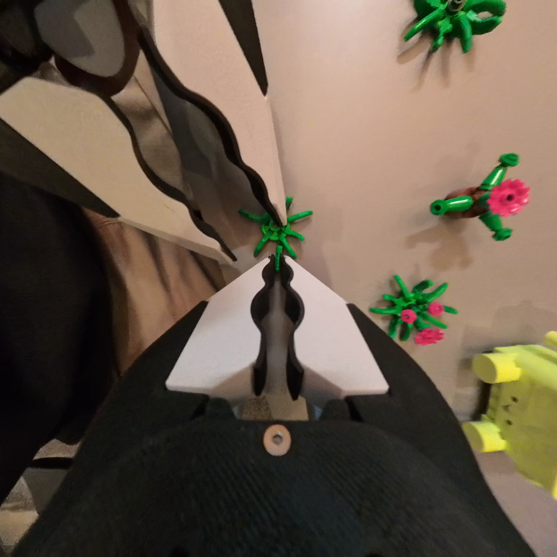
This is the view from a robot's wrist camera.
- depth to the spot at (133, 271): 212 mm
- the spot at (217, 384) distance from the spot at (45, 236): 180 mm
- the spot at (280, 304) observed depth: 163 mm
